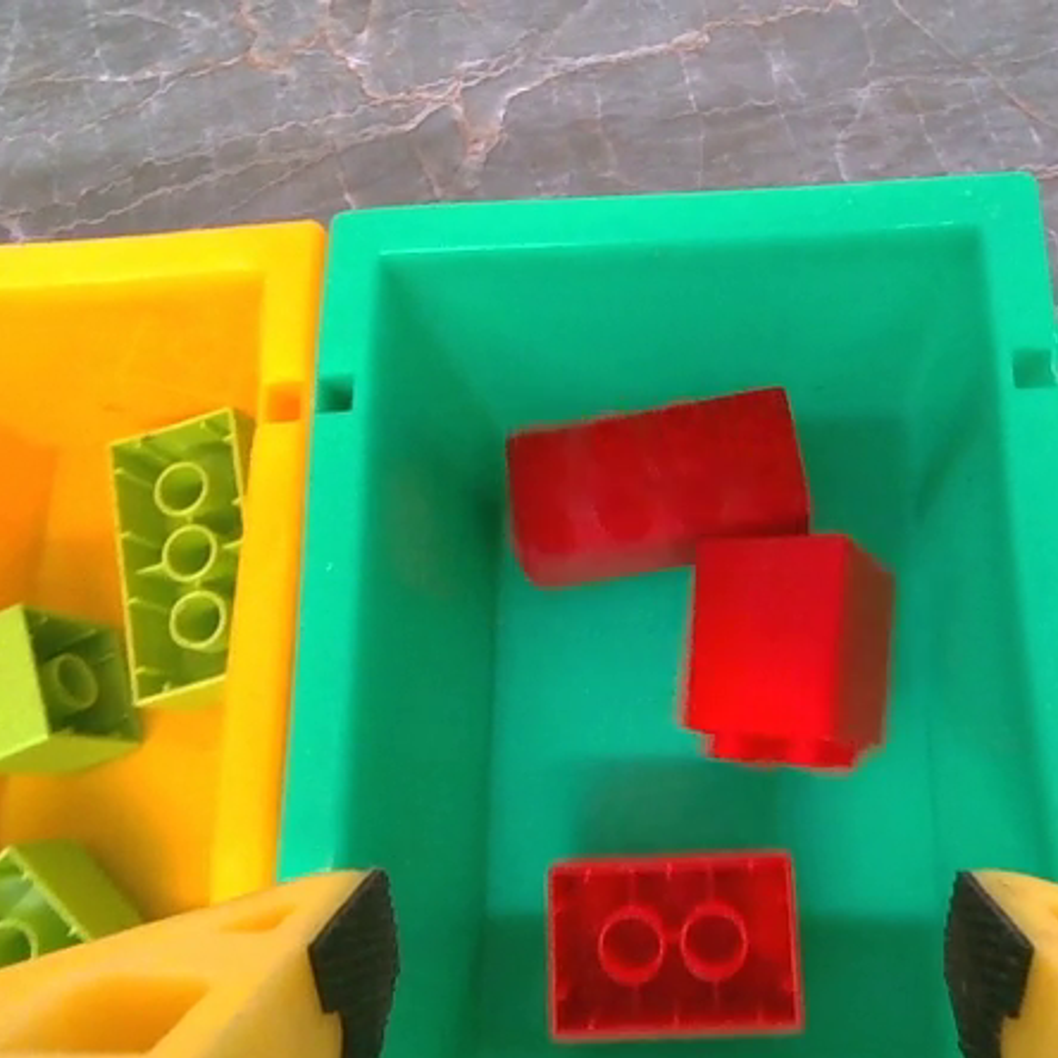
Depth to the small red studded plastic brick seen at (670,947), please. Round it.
18 centimetres.
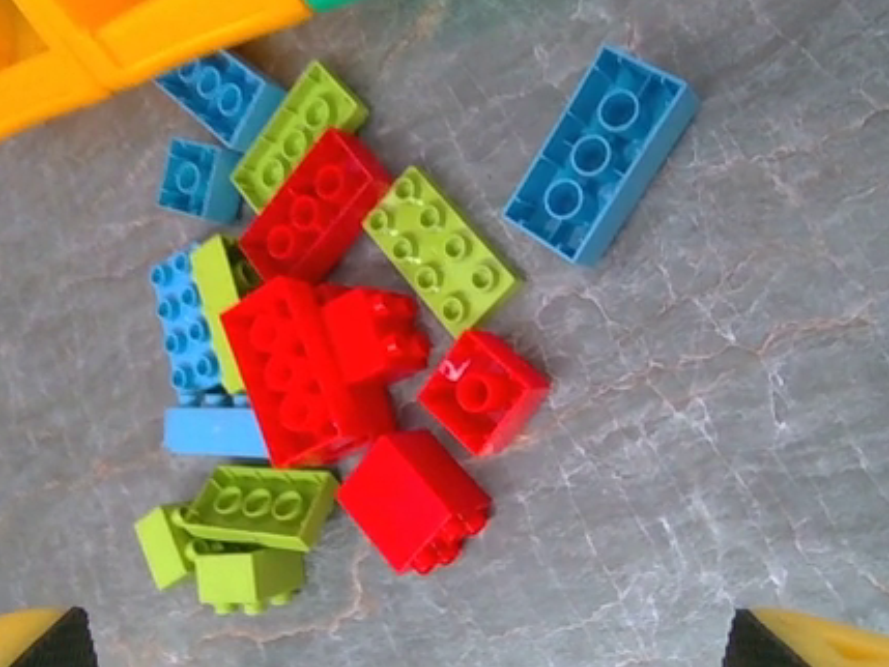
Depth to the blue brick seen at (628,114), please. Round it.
26 centimetres.
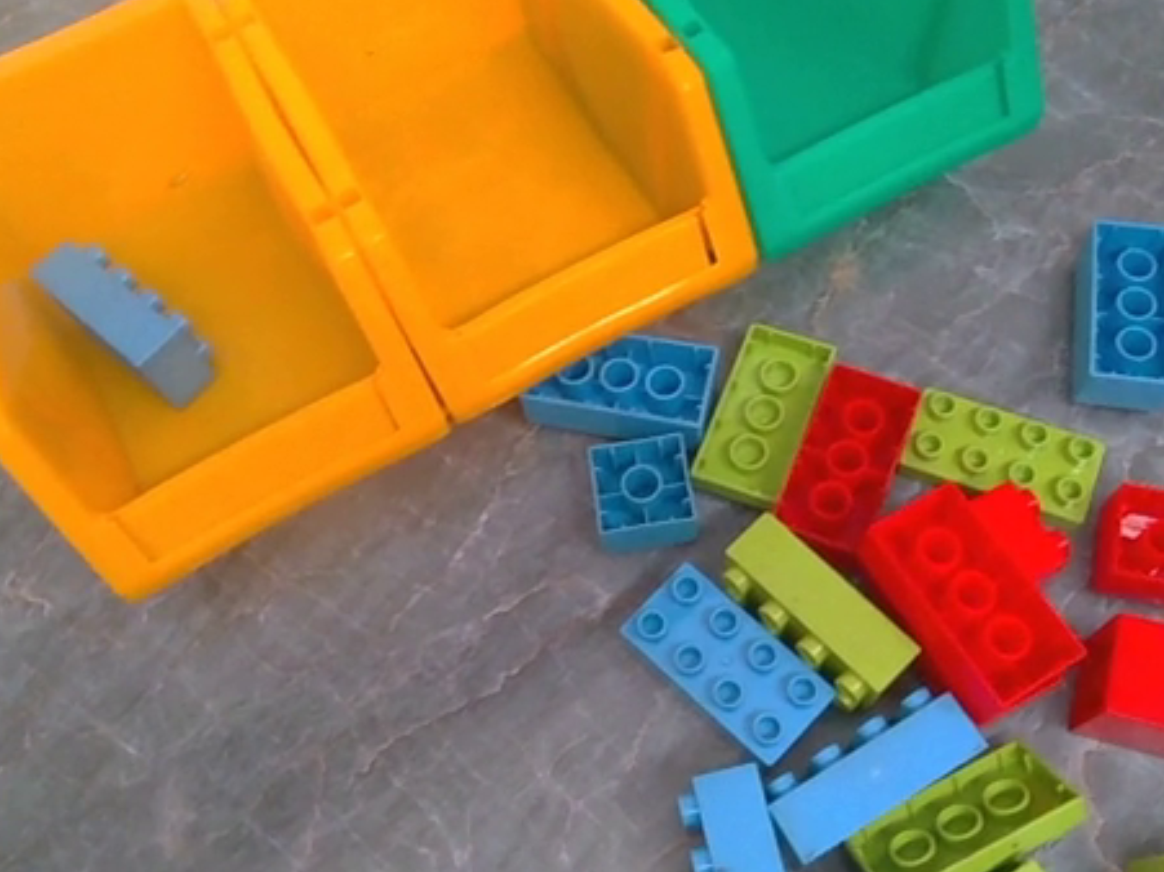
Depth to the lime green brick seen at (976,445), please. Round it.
35 centimetres.
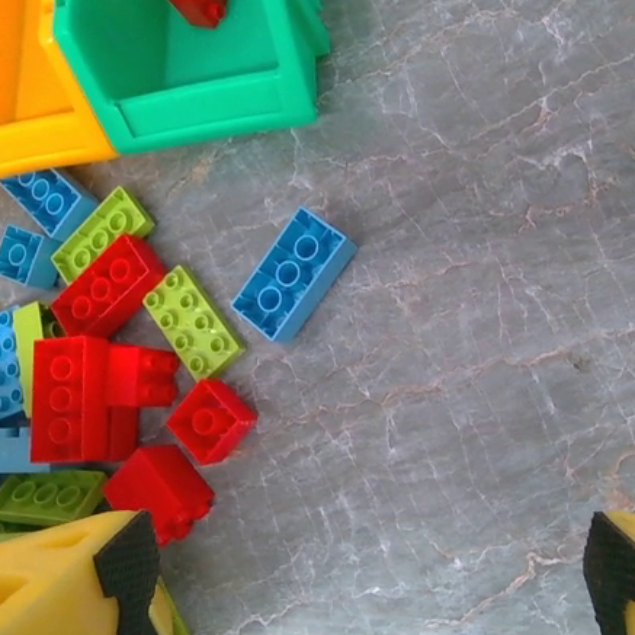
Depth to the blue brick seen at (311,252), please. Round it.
30 centimetres.
